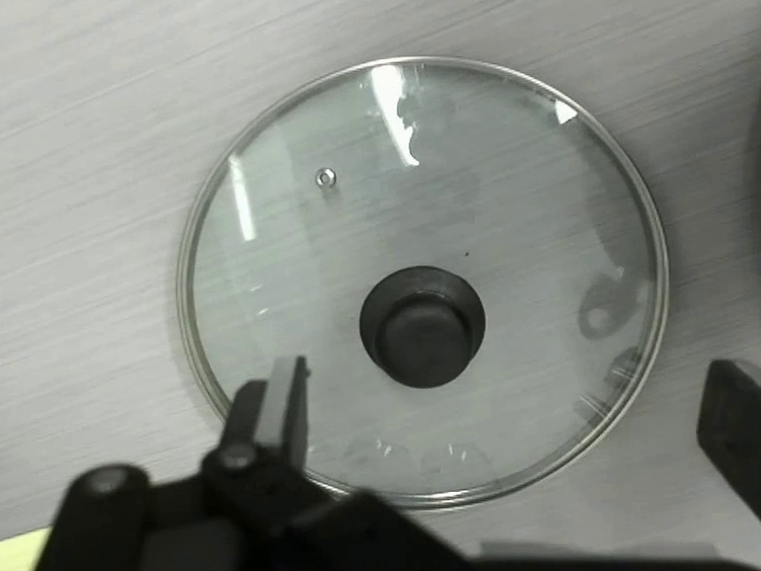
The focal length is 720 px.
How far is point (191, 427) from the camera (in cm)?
41.8
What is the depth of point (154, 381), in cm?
40.9
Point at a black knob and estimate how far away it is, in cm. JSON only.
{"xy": [423, 317], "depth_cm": 31.6}
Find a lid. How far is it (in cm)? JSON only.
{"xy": [423, 246], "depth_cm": 37.1}
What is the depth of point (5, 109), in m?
0.357
